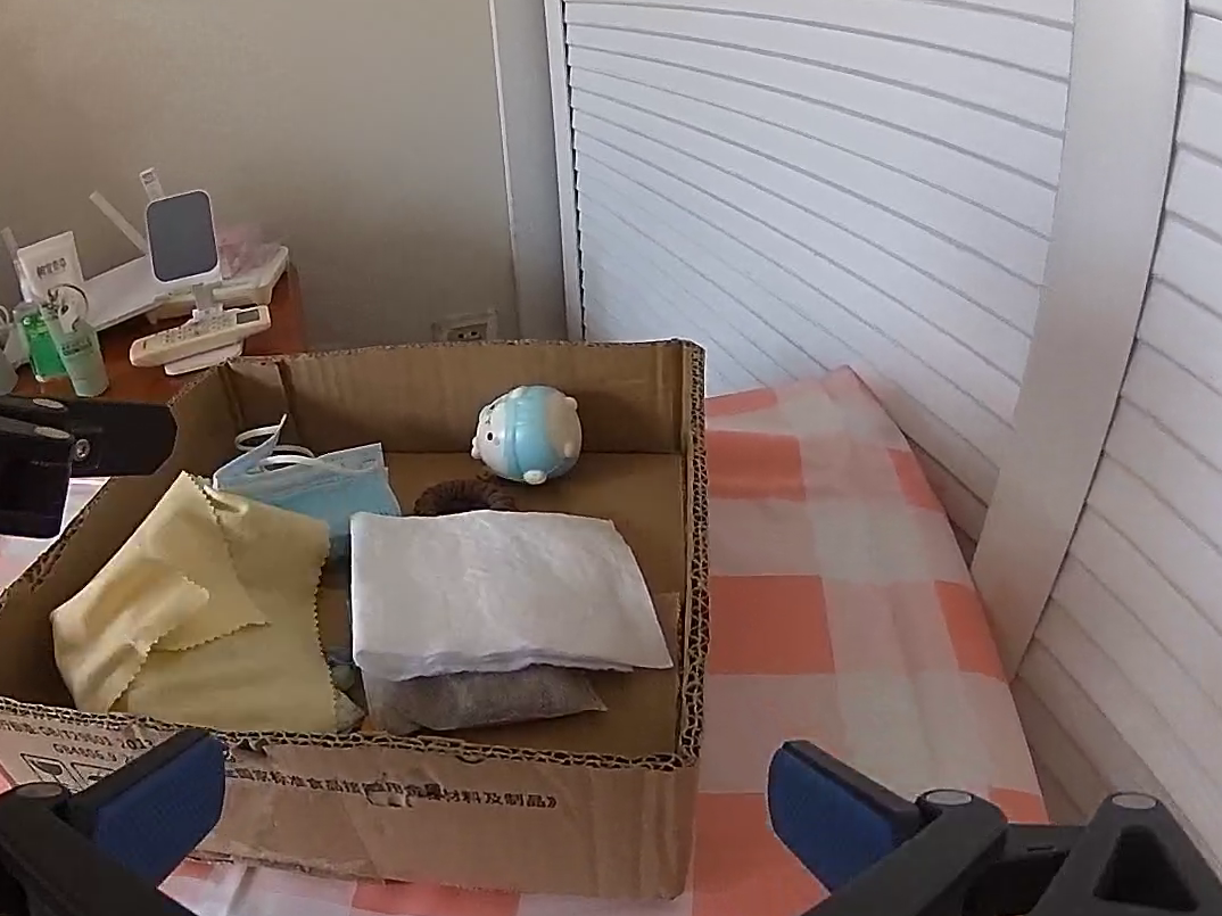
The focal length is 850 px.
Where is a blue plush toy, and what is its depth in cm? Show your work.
Pixel: (529, 438)
Edges: (476, 424), (581, 443)
Apparent size = √((581 − 476)² + (443 − 424)²) = 107 px
Real size ≈ 5.0 cm
Depth = focal length × real size ÷ apparent size = 850 × 5.0 ÷ 107 = 39.7 cm
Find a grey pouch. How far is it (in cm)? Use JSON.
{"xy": [484, 700], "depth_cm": 28.7}
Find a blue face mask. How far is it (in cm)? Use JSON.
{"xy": [324, 478], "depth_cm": 36.6}
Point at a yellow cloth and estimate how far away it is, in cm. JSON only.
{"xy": [199, 609], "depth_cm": 29.0}
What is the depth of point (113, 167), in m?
0.828
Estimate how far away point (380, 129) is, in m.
0.891
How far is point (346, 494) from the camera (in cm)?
37.1
